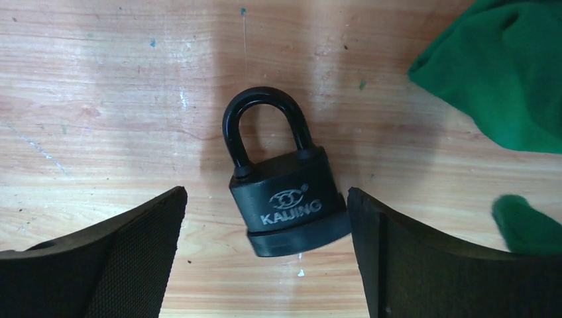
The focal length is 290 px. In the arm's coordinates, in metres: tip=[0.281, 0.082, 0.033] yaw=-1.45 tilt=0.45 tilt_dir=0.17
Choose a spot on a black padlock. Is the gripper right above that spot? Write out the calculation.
Black padlock: pixel (289, 200)
Going straight down, the gripper lands at: (267, 194)
Gap right in the picture ≈ 0.011 m
Gap up in the picture ≈ 0.003 m
Picture right, in the arm's axes = (cos(yaw), sin(yaw)) = (cos(-1.45), sin(-1.45)) = (0.121, -0.993)
Picture up, in the arm's axes = (-sin(yaw), cos(yaw)) = (0.993, 0.121)
Move = gap right · picture right + gap up · picture up = 0.011 · (0.121, -0.993) + 0.003 · (0.993, 0.121) = (0.004, -0.011) m
Goal = tip + move = (0.281, 0.082) + (0.004, -0.011) = (0.285, 0.071) m
Length of the move = √(0.004² + (-0.011)²) = 0.012 m
Lined up (within 0.02 m)? 0.012 < 0.02, so yes
